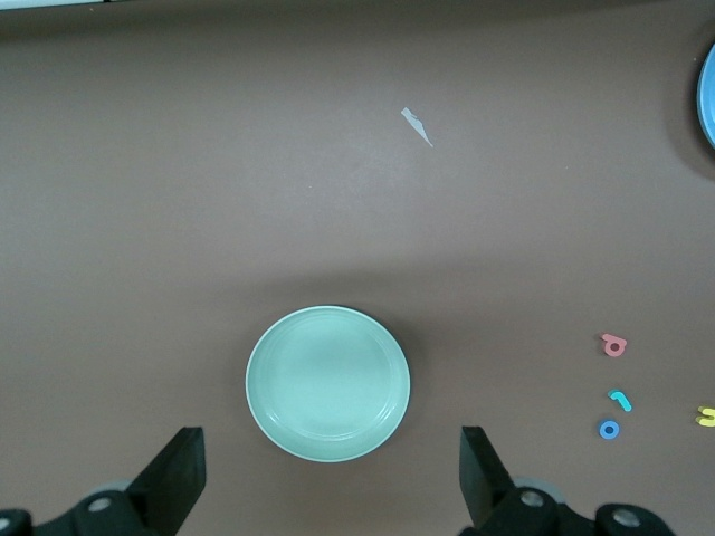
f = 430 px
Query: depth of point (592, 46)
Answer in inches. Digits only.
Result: 19.4
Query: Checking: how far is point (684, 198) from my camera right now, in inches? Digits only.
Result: 20.2
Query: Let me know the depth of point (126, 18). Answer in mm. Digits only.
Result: 493
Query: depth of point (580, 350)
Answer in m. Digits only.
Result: 0.539
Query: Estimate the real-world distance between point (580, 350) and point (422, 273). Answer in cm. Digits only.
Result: 22.1
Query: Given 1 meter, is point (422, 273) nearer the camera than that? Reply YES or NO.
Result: YES
